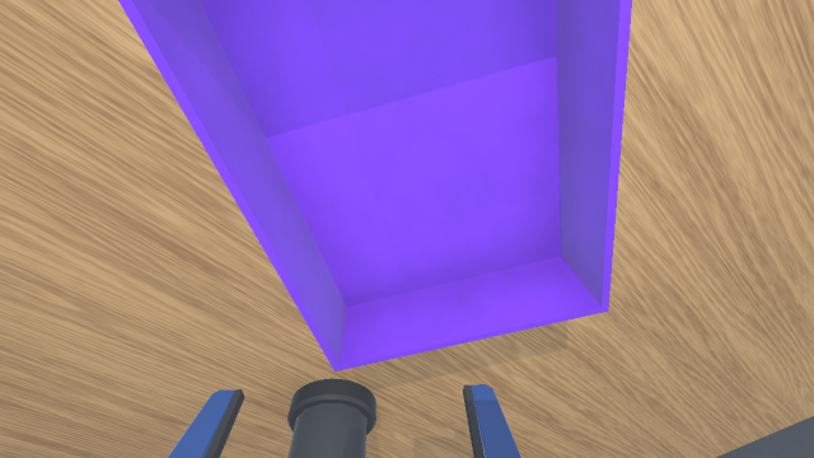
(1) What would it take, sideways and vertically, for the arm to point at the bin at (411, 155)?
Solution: 23 mm to the right and 29 mm up.
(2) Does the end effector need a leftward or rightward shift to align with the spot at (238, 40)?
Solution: Left.
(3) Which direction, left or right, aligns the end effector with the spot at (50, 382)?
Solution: Left.
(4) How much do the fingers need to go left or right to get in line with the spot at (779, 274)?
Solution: 353 mm to the right.
